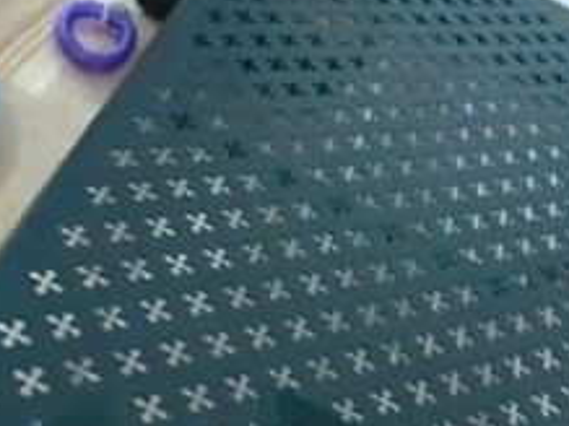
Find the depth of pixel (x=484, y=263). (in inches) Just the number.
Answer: 9.8
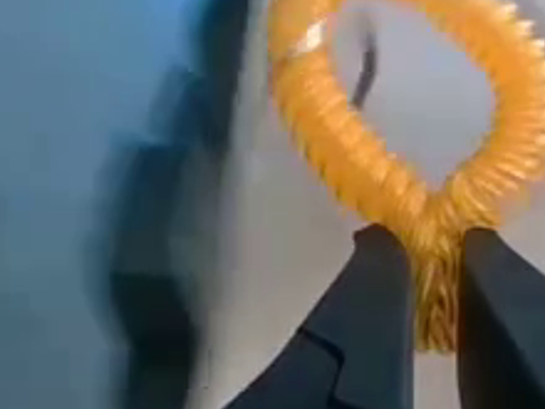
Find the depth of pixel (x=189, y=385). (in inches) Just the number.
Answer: 10.0
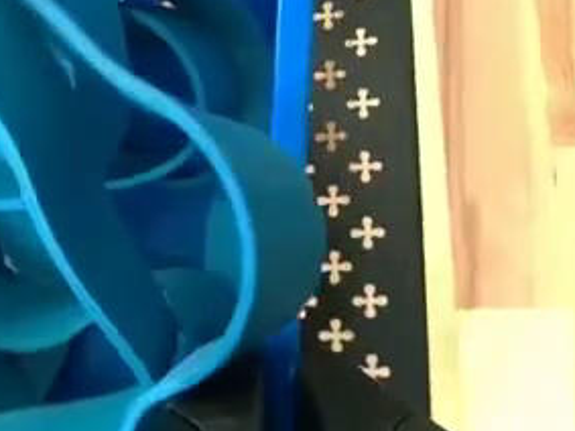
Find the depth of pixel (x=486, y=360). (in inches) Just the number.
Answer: 11.2
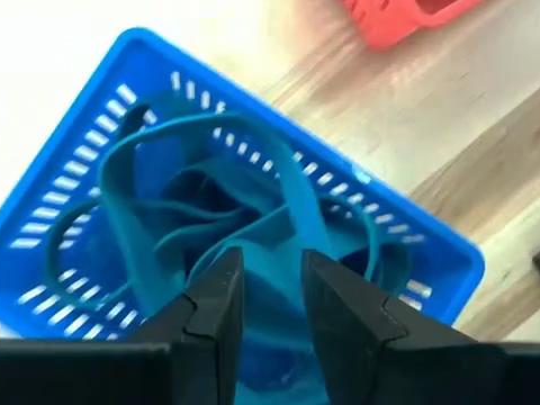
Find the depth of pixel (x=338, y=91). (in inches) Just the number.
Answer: 7.4
